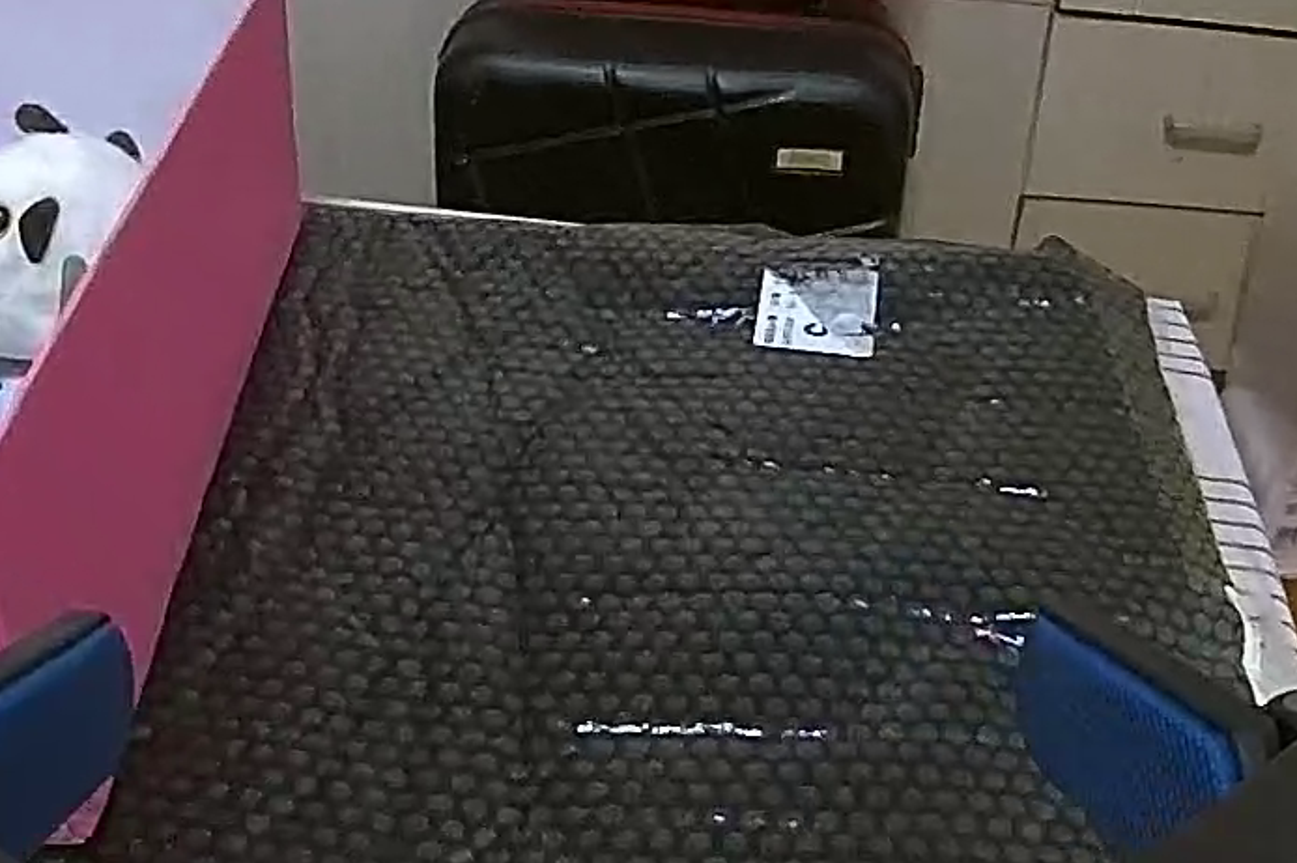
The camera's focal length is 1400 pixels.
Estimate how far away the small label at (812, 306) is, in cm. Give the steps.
Real size ≈ 4.1 cm
Edges: (757, 304), (876, 310)
Size in pixels = √((876 - 757)² + (310 - 304)²) = 119 px
Distance = focal length · real size / size in pixels = 1400 · 4.1 / 119 = 48.2 cm
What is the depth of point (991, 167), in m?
1.24
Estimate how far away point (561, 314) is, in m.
0.47
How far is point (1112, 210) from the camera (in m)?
1.25
